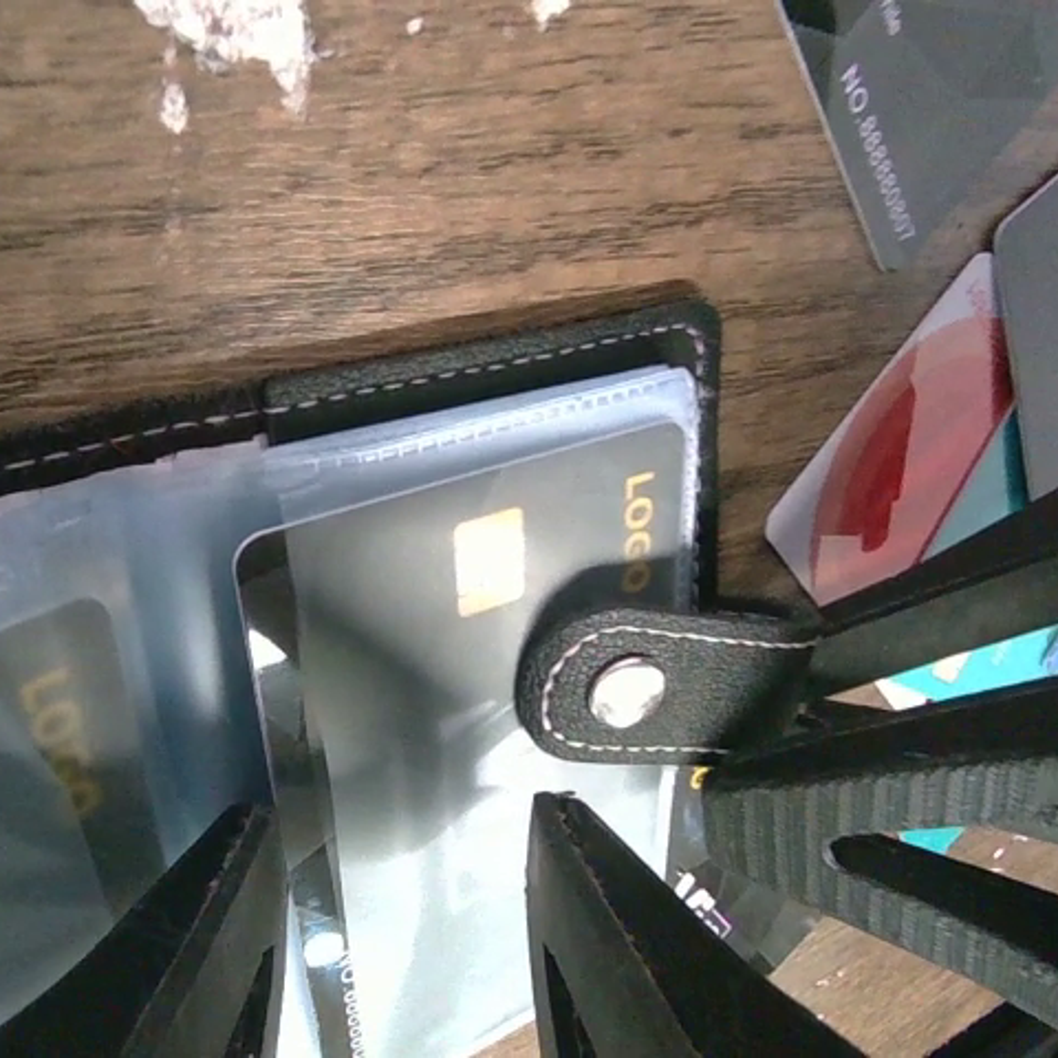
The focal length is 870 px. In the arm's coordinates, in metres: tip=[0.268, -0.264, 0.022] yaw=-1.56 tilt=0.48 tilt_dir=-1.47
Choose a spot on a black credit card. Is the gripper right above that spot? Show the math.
Black credit card: at (926, 87)
Where the gripper would land: (391, 827)
Gap right in the picture ≈ 0.082 m
Gap up in the picture ≈ 0.079 m
Picture right, in the arm's axes = (cos(yaw), sin(yaw)) = (cos(-1.56), sin(-1.56)) = (0.011, -1.000)
Picture up, in the arm's axes = (-sin(yaw), cos(yaw)) = (1.000, 0.011)
Move = gap right × picture right + gap up × picture up = 0.082 × (0.011, -1.000) + 0.079 × (1.000, 0.011) = (0.080, -0.081) m
New position = tip + move = (0.268, -0.264) + (0.080, -0.081) = (0.348, -0.345) m
Distance to move = √(0.080² + (-0.081)²) = 0.114 m
Lined up (within 0.02 m)? 0.114 ≥ 0.02, so no
